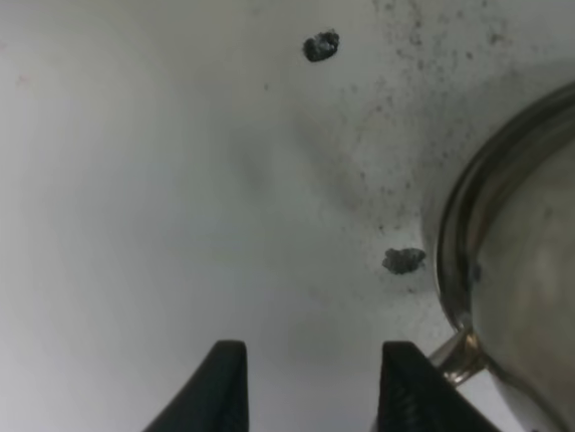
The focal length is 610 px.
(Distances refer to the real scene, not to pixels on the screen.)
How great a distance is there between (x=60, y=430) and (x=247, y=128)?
0.121 m

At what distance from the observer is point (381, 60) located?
0.151 m

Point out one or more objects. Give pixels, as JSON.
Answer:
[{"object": "pot", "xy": [547, 272]}]

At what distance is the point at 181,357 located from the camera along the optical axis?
0.190m

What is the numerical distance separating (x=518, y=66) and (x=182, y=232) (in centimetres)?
9.8

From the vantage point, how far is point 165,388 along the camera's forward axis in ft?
0.638

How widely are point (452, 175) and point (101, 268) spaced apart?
0.103m

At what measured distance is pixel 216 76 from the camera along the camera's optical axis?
156 mm

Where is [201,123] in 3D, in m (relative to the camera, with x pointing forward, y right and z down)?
(0.161, -0.023, -0.024)

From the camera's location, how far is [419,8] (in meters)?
0.146

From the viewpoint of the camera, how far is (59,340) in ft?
0.626

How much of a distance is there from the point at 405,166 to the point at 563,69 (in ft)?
0.142

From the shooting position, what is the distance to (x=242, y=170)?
6.51 inches

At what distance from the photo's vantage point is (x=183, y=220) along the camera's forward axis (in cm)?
17.2

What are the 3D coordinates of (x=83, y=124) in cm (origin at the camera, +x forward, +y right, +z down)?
(16.4, -5.4, -2.4)
